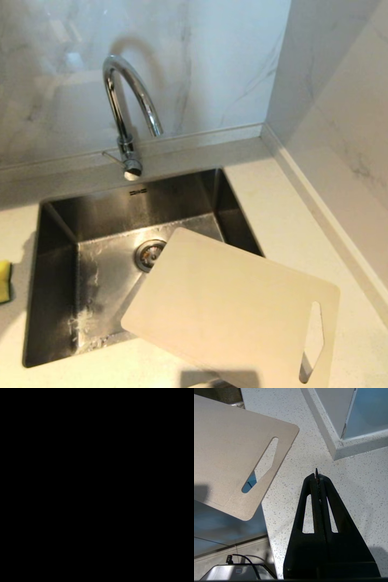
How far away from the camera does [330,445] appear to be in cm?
36.7

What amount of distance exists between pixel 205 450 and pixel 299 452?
0.209 m

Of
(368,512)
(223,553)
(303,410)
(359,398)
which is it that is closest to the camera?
(359,398)

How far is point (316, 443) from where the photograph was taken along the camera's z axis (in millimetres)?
396

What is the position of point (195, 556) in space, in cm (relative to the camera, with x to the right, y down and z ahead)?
(-63.6, 47.7, 117.9)

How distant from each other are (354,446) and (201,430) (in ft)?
1.165

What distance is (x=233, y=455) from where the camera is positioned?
15.33 inches

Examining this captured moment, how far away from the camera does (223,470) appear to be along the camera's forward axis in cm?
37.4

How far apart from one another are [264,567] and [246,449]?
734mm

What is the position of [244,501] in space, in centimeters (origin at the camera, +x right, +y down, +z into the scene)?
(-9.0, 3.2, 34.3)

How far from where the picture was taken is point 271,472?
36.7 centimetres

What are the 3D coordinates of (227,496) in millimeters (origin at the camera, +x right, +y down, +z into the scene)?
(-126, 22, 349)

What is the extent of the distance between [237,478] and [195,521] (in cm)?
31.7

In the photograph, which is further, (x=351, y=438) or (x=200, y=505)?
(x=200, y=505)

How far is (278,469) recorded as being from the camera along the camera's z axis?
371 millimetres

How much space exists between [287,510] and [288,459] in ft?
0.383

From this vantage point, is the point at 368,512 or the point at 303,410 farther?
the point at 303,410

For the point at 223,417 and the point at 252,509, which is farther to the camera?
the point at 223,417

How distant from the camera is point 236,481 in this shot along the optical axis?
0.363 meters

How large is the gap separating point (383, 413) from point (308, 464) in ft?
0.561

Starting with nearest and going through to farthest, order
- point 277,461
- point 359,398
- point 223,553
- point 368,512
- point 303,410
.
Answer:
point 359,398
point 368,512
point 277,461
point 303,410
point 223,553

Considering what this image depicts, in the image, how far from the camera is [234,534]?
0.890 metres

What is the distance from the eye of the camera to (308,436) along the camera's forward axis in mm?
406
